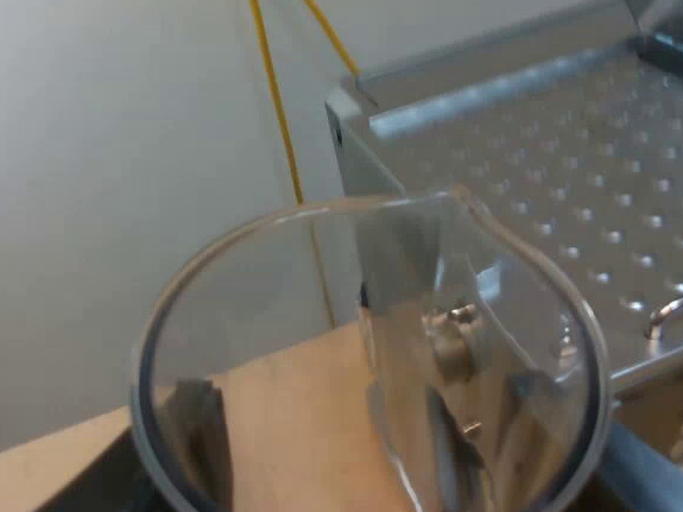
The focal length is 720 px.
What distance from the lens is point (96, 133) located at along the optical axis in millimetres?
1043

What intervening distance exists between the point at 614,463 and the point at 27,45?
104.5 cm

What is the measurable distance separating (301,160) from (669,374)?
37.13 inches

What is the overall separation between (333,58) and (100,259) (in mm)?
469

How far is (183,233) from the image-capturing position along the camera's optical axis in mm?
1131

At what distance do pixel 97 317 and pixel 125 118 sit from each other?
0.33 m

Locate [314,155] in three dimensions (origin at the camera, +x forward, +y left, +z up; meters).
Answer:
(1.133, 0.043, 0.159)

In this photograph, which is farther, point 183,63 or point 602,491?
point 183,63

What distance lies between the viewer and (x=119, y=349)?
1195 millimetres

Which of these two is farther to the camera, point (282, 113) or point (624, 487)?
point (282, 113)

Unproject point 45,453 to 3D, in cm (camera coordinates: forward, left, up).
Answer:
(67.7, 27.7, -18.5)

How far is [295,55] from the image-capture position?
1074 mm

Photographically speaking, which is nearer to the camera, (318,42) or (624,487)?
(624,487)

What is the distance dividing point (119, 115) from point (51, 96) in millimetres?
91

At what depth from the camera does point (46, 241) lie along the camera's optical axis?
107.8cm

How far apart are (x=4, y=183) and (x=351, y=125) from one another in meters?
0.80

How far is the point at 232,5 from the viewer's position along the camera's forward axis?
1027 millimetres

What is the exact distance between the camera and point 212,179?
3.652 feet

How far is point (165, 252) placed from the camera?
1.14 meters

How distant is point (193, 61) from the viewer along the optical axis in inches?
41.02

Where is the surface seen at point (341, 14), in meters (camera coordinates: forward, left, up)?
(1.082, 0.000, 0.358)
